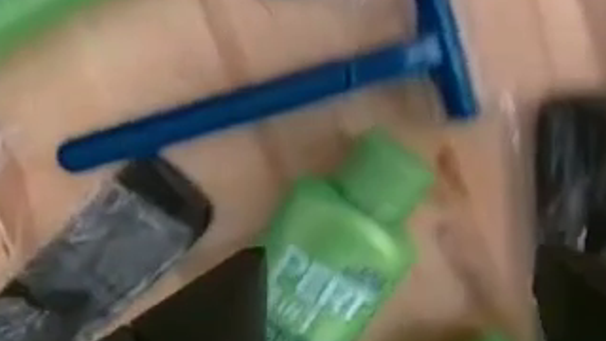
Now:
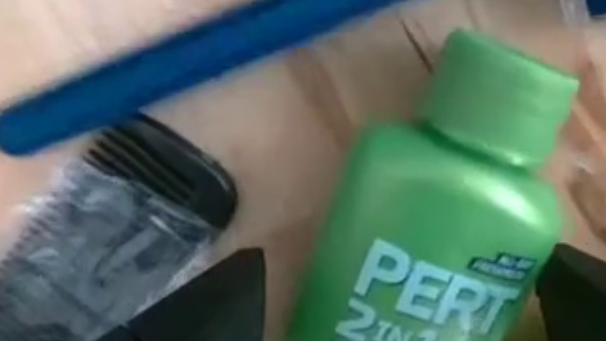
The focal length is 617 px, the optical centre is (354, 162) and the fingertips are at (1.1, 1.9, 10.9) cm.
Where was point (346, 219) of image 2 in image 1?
[277, 235]
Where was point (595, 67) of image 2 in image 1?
[452, 150]
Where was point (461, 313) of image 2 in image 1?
[334, 302]
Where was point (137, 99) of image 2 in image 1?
[155, 143]
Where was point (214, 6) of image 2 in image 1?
[210, 92]
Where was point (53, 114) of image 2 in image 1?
[99, 147]
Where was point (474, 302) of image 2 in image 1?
[344, 296]
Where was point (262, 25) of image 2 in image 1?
[237, 107]
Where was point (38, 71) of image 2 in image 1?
[93, 119]
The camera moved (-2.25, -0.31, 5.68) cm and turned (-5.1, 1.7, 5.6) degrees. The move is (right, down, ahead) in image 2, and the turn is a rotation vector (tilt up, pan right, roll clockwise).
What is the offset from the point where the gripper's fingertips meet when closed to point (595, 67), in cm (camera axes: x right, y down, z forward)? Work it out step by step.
Same point in image 1: (452, 150)
Lens distortion: small
Corrected for the turn = (452, 150) rotated by (5.1, -1.7, -5.6) degrees = (430, 86)
Disparity in x = 430 - 595 = -165 px
Pixels from centre = 430 - 354 = 76 px
Depth = (focal length · move right - pixels from centre · move ahead) / disparity = (617 · (-2.25) - 76 · 5.68) / (-165) = (-1388.25 - 431.68) / (-165) = -1819.93 / (-165) = 11.0 cm
Right of the camera = (x - centre x) · depth / focal length = (595 - 354) · 11.0 / 617 = 4.3 cm
Down from the camera = (y - centre y) · depth / focal length = (67 - 162) · 11.0 / 617 = -1.7 cm
From the fingertips = (right, down, depth) - fingertips = (4.3, -1.7, 11.0) - (1.1, 1.9, 10.9) = (3.2, -3.6, 0.1) cm
Between the fingers? no
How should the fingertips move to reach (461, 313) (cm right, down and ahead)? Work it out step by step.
Same point in image 1: (334, 302)
Lens distortion: small
Corrected for the turn = (334, 302) rotated by (5.1, -1.7, -5.6) degrees = (327, 248)
Disparity in x = 327 - 461 = -134 px
Pixels from centre = 327 - 354 = -27 px
Depth = (focal length · move right - pixels from centre · move ahead) / disparity = (617 · (-2.25) - (-27) · 5.68) / (-134) = (-1388.25 - (-153.36)) / (-134) = -1234.89 / (-134) = 9.2 cm
Right of the camera = (x - centre x) · depth / focal length = (461 - 354) · 9.2 / 617 = 1.6 cm
Down from the camera = (y - centre y) · depth / focal length = (313 - 162) · 9.2 / 617 = 2.3 cm
From the fingertips = (right, down, depth) - fingertips = (1.6, 2.3, 9.2) - (1.1, 1.9, 10.9) = (0.5, 0.4, -1.7) cm
Between the fingers? yes
